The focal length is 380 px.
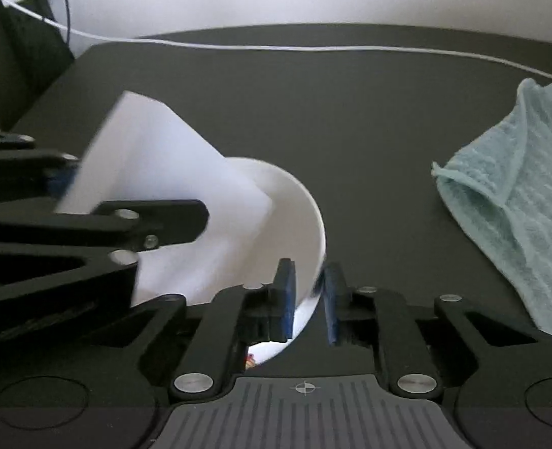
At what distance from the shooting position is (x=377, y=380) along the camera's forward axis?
0.200 ft

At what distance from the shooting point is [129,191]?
133mm

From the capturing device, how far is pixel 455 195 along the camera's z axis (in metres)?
0.220

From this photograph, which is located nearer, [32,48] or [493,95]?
[493,95]

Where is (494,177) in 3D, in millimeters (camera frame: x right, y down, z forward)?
(139, -28, 210)

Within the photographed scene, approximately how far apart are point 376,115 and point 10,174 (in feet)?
0.852

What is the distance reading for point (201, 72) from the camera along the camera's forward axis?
38.0 centimetres

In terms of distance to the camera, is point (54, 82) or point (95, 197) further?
point (54, 82)

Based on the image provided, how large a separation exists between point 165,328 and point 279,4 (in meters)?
0.433

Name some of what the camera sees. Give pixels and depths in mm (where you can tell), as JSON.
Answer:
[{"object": "bowl", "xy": [296, 212], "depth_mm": 164}, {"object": "white cable", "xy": [301, 49]}, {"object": "sponge", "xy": [159, 151], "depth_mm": 138}]

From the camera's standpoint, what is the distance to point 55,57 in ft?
1.613

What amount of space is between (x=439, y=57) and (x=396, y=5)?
9.3 cm

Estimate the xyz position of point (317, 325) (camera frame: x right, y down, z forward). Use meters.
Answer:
(0.022, 0.055, 0.197)

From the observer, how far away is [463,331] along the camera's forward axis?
0.071 meters

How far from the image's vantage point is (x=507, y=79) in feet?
0.954

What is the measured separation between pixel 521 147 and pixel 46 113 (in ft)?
1.702

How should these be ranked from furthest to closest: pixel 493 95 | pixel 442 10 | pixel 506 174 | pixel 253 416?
pixel 442 10 → pixel 493 95 → pixel 506 174 → pixel 253 416

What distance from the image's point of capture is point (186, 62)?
0.403 metres
